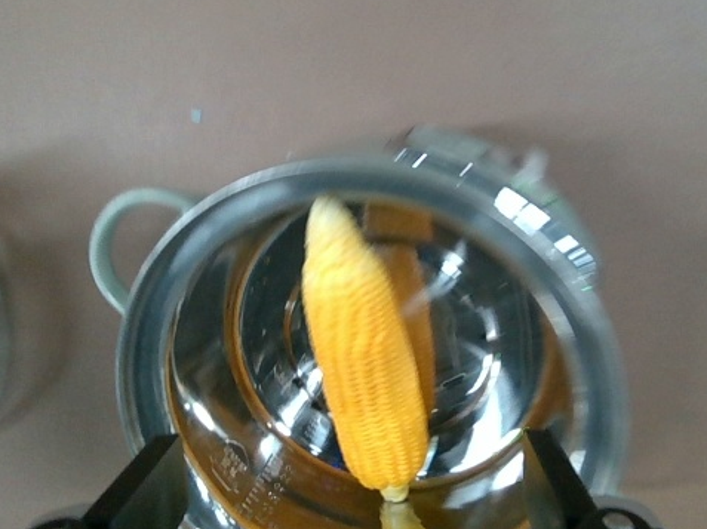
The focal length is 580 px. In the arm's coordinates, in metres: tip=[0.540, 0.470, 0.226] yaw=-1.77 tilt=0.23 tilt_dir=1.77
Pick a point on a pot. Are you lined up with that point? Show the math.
Pot: pixel (218, 371)
Going straight down, the gripper lands at: (435, 277)
Offset right in the image: about -0.117 m
Offset up in the image: about -0.048 m
Image right, in the arm's axes = (cos(yaw), sin(yaw)) = (cos(-1.77), sin(-1.77)) = (-0.198, -0.980)
Image up, in the arm's axes = (-sin(yaw), cos(yaw)) = (0.980, -0.198)
Move = offset right * image right + offset up * image up = -0.117 * (-0.198, -0.980) + (-0.048) * (0.980, -0.198) = (-0.024, 0.124) m
New position = tip + move = (0.540, 0.470) + (-0.024, 0.124) = (0.516, 0.594) m
Distance to move = sqrt((-0.024)^2 + 0.124^2) = 0.126 m
Lined up (within 0.02 m)? 0.126 >= 0.02, so no
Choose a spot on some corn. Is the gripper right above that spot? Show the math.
Corn: pixel (353, 319)
Going straight down, the gripper lands at: (435, 277)
Offset right in the image: about -0.029 m
Offset up in the image: about -0.002 m
Image right, in the arm's axes = (cos(yaw), sin(yaw)) = (cos(-1.77), sin(-1.77)) = (-0.198, -0.980)
Image up, in the arm's axes = (-sin(yaw), cos(yaw)) = (0.980, -0.198)
Move = offset right * image right + offset up * image up = -0.029 * (-0.198, -0.980) + (-0.002) * (0.980, -0.198) = (0.004, 0.029) m
New position = tip + move = (0.540, 0.470) + (0.004, 0.029) = (0.544, 0.499) m
Distance to move = sqrt(0.004^2 + 0.029^2) = 0.029 m
Lined up (within 0.02 m)? 0.029 >= 0.02, so no
